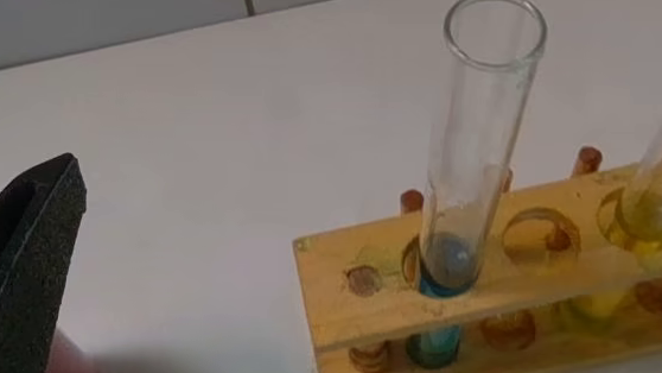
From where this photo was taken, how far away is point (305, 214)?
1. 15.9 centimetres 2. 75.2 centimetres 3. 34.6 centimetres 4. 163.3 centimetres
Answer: 3
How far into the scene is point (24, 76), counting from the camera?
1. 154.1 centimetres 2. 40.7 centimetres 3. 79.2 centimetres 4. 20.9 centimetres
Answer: 2
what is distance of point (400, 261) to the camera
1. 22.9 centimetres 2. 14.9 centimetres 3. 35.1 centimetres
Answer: 1
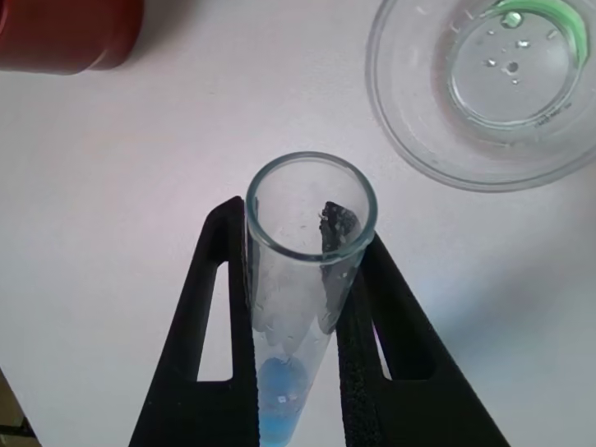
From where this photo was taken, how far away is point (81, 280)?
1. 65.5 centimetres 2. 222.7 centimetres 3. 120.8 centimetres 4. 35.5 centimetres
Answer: 4
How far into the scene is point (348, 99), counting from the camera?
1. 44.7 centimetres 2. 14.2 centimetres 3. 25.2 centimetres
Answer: 3
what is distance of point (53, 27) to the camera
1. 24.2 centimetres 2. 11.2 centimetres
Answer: 1
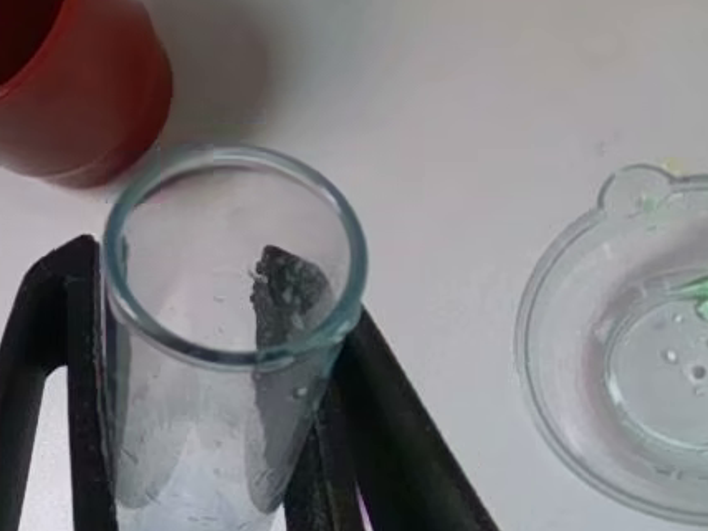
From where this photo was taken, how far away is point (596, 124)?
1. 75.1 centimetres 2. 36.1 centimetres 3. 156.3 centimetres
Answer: 2
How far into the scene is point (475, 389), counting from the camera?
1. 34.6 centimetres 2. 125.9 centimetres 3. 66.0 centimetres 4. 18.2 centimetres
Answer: 1
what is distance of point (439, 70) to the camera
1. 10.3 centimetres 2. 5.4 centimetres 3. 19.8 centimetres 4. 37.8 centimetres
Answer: 4
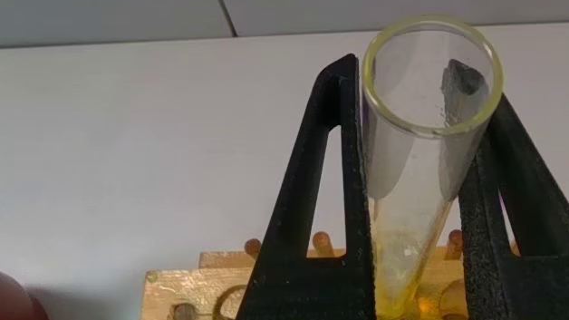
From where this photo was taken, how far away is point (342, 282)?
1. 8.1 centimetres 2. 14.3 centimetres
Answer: 1
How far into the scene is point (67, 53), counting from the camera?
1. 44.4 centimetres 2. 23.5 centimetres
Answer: 1
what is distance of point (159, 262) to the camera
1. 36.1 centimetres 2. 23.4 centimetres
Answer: 1
